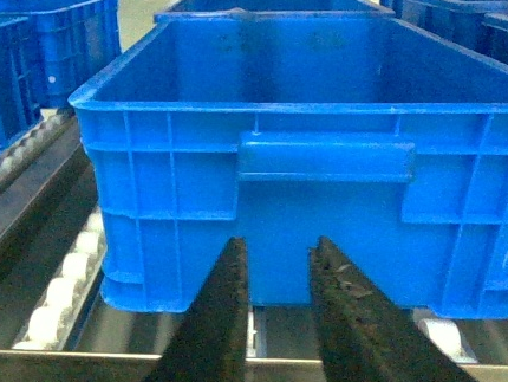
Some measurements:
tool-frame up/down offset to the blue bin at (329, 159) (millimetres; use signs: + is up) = -63
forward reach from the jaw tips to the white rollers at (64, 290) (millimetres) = 203
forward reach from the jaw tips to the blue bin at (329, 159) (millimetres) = 163
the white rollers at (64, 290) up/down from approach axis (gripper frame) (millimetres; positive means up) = -211
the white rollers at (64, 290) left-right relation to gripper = left
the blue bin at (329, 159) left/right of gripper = right
